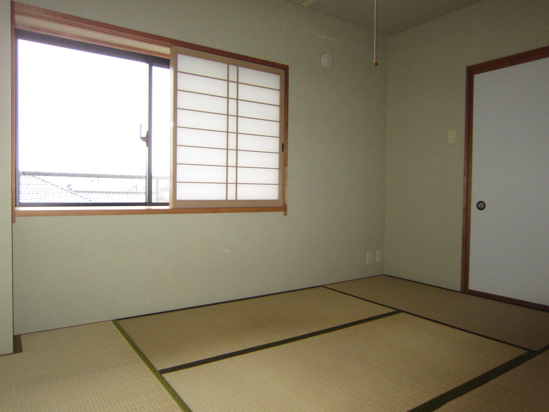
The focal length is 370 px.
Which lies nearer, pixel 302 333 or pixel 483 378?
pixel 483 378

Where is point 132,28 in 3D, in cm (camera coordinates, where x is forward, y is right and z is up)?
(270, -104, 130)

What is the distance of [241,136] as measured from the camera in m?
3.29

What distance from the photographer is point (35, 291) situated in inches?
95.4

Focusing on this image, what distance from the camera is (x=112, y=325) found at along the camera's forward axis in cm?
258

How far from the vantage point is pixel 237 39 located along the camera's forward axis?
3205 mm

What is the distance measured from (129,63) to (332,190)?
2.24m

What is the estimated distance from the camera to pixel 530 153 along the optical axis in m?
3.15

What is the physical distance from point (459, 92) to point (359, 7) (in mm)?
1300

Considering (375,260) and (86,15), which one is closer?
(86,15)

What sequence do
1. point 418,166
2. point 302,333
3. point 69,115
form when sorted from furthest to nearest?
1. point 418,166
2. point 69,115
3. point 302,333

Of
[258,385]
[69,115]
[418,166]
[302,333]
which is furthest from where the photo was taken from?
[418,166]

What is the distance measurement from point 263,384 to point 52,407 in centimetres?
93

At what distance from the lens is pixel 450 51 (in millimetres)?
3758

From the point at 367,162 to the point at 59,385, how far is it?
11.4ft

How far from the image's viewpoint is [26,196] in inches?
107

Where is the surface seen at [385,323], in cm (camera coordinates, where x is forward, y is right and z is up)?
(270, 81, -86)

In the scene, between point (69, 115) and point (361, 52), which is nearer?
point (69, 115)

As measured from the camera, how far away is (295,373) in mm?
1919

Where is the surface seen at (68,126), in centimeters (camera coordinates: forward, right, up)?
(315, -176, 68)

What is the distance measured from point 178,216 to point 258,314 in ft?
3.28

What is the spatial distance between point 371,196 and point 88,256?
9.80 ft

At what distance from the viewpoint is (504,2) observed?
329 centimetres
